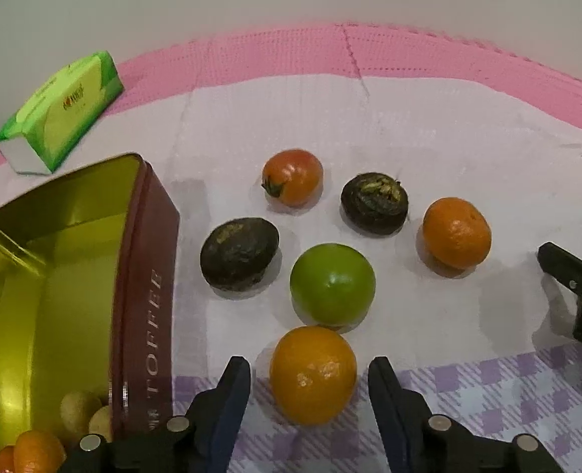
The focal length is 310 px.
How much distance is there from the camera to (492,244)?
157 millimetres

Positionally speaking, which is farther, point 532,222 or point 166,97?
point 166,97

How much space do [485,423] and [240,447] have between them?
11.8 cm

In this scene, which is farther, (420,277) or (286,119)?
(286,119)

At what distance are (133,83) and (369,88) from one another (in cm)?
26.7

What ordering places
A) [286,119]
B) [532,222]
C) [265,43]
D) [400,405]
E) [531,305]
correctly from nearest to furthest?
[400,405] < [531,305] < [532,222] < [286,119] < [265,43]

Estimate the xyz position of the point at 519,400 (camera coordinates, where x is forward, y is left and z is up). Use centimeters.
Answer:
(10.9, -11.7, -8.0)

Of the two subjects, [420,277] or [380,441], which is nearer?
[380,441]

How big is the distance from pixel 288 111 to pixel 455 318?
0.187 metres

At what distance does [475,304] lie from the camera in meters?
0.139

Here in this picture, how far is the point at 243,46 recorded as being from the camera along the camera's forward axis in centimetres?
31.0

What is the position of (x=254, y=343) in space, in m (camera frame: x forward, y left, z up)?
(0.139, 0.018, -0.050)

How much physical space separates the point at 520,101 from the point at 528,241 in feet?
0.620

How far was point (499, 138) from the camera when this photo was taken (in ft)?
0.674

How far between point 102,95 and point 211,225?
0.777 ft

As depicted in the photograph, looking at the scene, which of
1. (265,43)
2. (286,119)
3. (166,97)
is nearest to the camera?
(286,119)

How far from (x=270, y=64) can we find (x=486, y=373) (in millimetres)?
312

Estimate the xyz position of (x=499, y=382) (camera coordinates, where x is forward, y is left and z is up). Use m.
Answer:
(0.116, -0.104, -0.070)

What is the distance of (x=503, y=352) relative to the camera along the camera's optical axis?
123 mm

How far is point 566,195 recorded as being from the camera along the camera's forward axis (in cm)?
17.4

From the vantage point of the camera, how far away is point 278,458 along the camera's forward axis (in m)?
0.109

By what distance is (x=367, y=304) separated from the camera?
4.94 inches

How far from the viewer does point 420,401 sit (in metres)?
0.079
